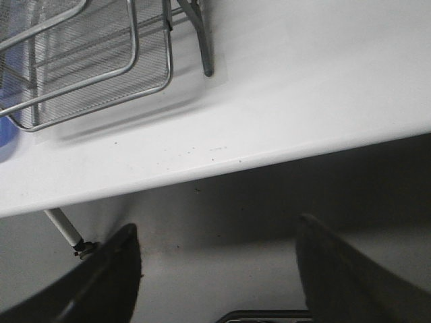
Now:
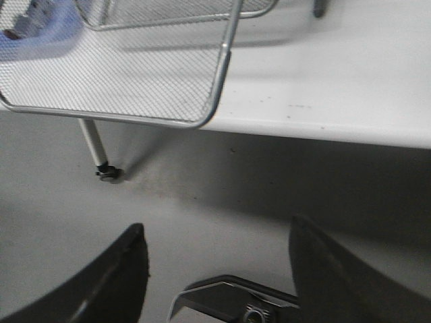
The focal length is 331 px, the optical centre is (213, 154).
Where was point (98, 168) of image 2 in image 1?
[75, 248]
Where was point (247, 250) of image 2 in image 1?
[242, 280]
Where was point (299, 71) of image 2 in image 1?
[210, 120]
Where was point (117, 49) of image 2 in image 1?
[55, 140]
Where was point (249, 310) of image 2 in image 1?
out of view
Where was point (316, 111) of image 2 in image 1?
[231, 149]
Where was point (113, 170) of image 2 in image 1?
[91, 246]
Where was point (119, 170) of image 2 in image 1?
[96, 243]
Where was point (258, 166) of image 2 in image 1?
[227, 197]
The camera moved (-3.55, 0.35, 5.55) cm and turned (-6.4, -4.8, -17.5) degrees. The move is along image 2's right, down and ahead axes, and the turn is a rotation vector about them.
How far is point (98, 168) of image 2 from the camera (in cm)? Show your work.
In image 1: (75, 248)
Lens distortion: small
Corrected for the turn = (75, 248) rotated by (6.4, 4.8, 17.5) degrees = (93, 168)
Disparity in x = 93 - 98 = -5 px, too small to triangulate
Estimated depth: about 138.1 cm
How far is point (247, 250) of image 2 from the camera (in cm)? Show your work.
In image 1: (242, 280)
Lens distortion: small
Corrected for the turn = (242, 280) rotated by (6.4, 4.8, 17.5) degrees = (235, 247)
Disparity in x = 235 - 247 = -12 px
Pixels from centre = 235 - 213 = 22 px
Depth = (focal length * move right - pixels from centre * move ahead) / disparity = (331 * (-3.55) - 22 * 5.55) / (-12) = (-1175.05 - 122.1) / (-12) = -1297.15 / (-12) = 108.1 cm
